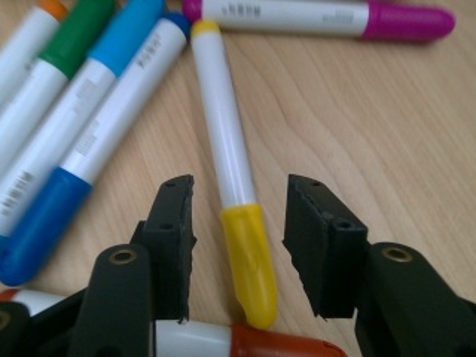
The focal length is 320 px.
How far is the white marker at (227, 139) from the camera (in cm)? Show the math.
True size ≈ 13.4 cm
Opposite edges: (206, 21), (262, 327)
Size in pixels = sqrt((262 - 206)^2 + (327 - 21)^2) = 311 px
Depth = focal length * true size / size in pixels = 320 * 13.4 / 311 = 13.8 cm
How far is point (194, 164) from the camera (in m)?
0.15
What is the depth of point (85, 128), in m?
0.13
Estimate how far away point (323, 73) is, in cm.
16.2
